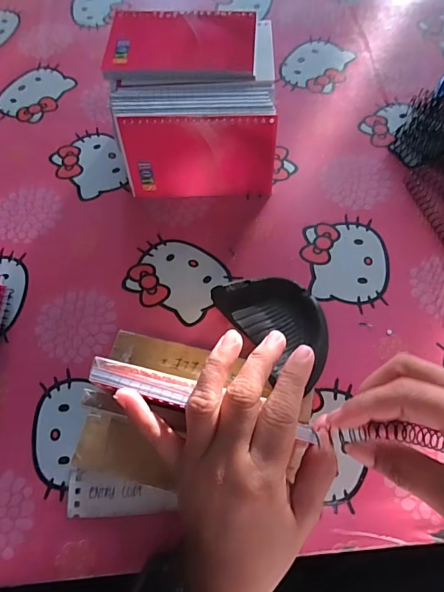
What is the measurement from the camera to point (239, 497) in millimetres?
190

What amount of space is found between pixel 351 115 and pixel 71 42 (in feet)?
1.13

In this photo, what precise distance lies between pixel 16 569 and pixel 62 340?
16.1cm

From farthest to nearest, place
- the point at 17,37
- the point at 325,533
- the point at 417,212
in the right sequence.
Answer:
1. the point at 17,37
2. the point at 417,212
3. the point at 325,533

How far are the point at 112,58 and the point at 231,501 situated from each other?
35.5 cm

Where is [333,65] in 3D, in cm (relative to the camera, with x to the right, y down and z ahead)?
(12.5, -25.8, 44.7)

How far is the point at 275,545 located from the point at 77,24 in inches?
22.98

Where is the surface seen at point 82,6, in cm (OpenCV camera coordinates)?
(-17.7, -36.8, 50.5)

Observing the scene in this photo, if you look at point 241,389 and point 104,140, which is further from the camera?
point 104,140

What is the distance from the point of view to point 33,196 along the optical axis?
0.39 meters

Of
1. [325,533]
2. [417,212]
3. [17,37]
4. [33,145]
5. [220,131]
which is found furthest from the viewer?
[17,37]

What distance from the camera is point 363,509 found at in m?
0.27

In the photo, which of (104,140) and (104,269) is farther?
(104,140)

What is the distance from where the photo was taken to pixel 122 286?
1.137 feet

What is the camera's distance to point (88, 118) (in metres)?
0.43

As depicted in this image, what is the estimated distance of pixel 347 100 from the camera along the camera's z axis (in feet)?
1.40

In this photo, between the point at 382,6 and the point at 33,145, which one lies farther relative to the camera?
the point at 382,6

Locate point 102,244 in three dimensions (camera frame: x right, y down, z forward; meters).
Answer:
(-0.111, -0.047, 0.364)

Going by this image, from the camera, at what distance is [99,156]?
1.334ft

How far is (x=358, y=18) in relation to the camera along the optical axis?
1.567 ft

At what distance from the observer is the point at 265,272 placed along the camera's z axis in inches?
13.72

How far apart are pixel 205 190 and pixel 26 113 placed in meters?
0.23

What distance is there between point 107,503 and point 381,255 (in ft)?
0.98
